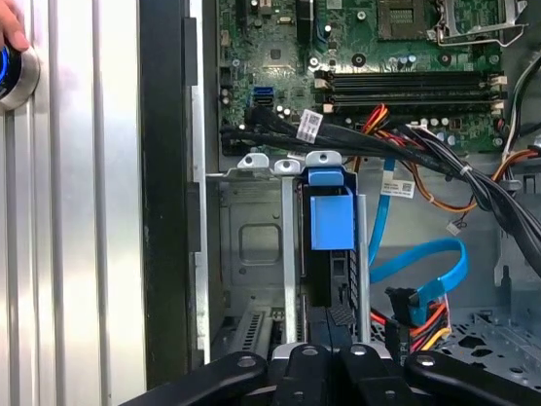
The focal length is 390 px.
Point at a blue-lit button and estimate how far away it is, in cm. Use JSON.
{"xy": [14, 79], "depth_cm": 32.6}
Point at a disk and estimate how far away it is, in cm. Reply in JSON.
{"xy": [331, 225], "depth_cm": 18.8}
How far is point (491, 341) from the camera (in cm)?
29.6
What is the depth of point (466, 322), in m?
0.334
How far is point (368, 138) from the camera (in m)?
0.256
